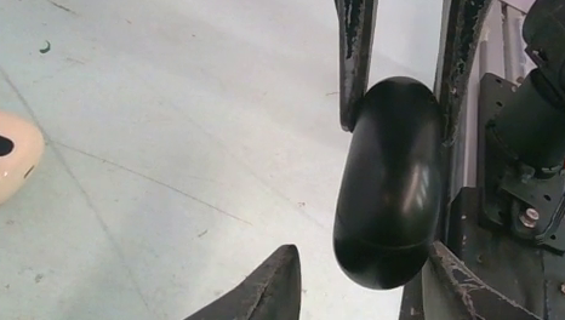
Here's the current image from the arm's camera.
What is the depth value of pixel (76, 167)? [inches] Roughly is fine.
11 inches.
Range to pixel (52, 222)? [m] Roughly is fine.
I'd estimate 0.26 metres.
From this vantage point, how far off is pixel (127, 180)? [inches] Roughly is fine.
Close to 12 inches.
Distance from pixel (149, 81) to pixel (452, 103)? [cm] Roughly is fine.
About 25 centimetres.
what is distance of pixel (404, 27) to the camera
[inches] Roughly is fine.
20 inches or so.
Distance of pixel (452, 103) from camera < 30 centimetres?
yep
